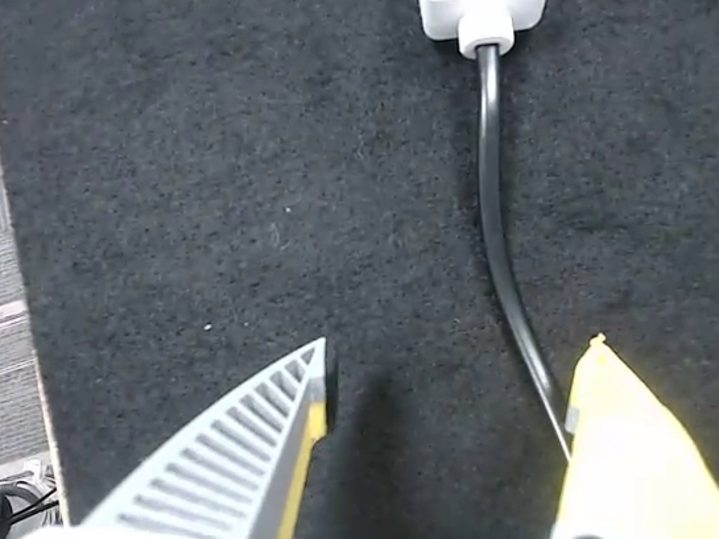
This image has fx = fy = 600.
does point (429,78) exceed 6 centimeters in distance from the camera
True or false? true
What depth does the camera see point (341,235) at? 14.2 centimeters
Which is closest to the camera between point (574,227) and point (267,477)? point (267,477)
